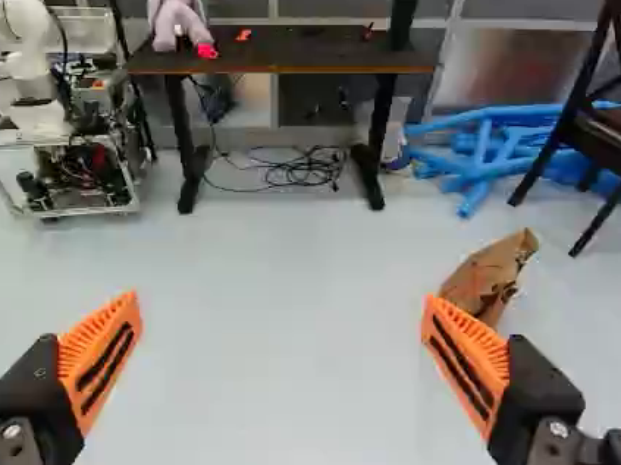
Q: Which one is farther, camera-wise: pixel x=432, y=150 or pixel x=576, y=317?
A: pixel x=432, y=150
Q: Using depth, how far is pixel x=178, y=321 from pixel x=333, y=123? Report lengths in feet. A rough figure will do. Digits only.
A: 5
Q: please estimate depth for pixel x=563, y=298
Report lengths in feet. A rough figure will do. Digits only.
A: 4
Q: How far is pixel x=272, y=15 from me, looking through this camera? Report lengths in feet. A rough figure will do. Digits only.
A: 5
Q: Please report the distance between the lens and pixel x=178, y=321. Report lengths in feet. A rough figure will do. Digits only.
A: 4
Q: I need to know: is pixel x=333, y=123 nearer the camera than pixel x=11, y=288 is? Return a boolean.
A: false
